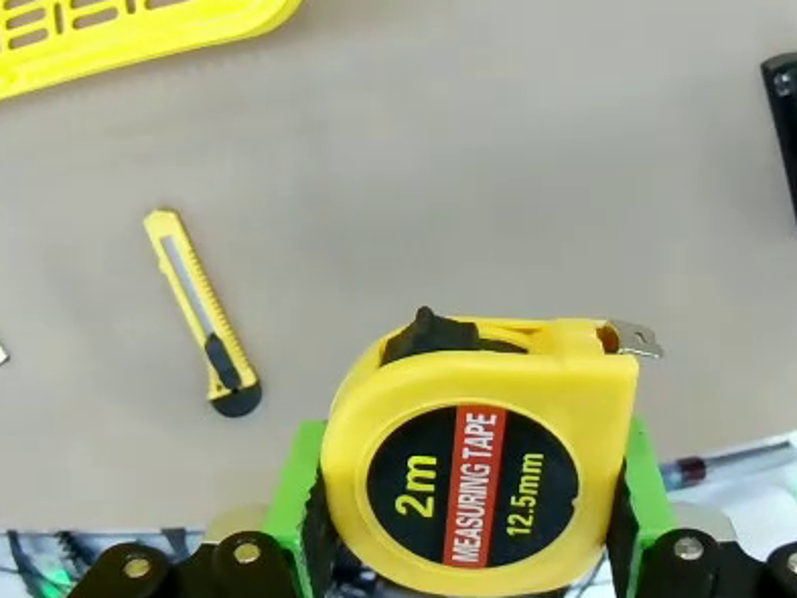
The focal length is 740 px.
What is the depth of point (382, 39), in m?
0.427
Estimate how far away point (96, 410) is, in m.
0.474
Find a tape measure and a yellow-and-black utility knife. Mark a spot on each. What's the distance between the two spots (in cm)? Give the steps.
Tape measure: at (475, 432), depth ≈ 11.4 cm
Yellow-and-black utility knife: at (232, 380), depth ≈ 45.5 cm
Difference across the image ≈ 16.4 cm
Depth difference = 45.5 - 11.4 = 34.1 cm
Straight-line distance = √(difference across the image² + depth difference²) = √(16.4² + 34.1²) = 37.8 cm
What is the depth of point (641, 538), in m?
0.100
